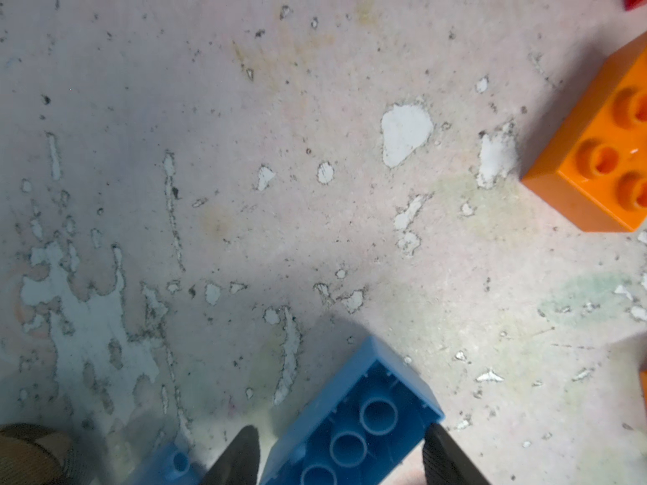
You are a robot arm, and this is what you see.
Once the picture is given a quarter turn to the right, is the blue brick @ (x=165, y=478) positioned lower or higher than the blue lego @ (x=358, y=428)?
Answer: Higher
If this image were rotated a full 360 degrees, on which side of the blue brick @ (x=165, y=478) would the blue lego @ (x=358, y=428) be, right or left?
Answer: Right
